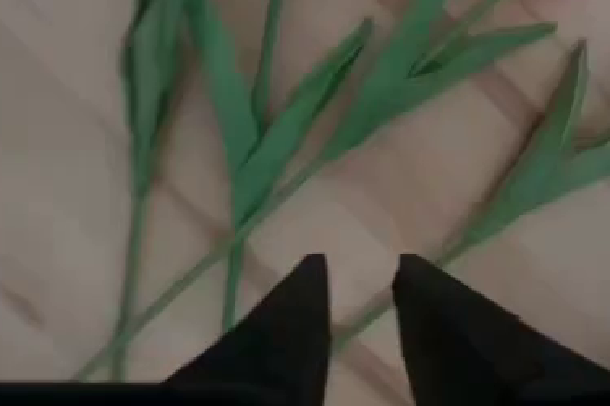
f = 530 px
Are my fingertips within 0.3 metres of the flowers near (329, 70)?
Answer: yes
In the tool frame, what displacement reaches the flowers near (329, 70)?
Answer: left: 0.006 metres, up: 0.023 metres and forward: 0.123 metres
